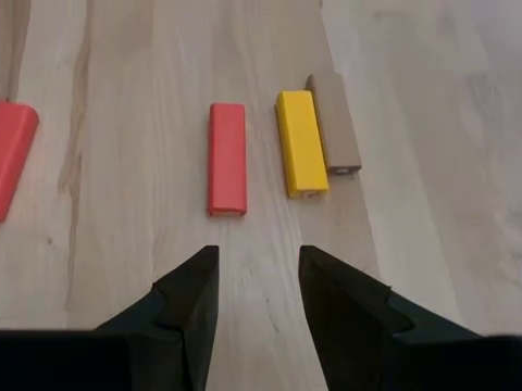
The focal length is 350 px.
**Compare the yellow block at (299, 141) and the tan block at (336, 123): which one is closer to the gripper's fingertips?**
The yellow block

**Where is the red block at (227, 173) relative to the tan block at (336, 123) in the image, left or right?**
Left

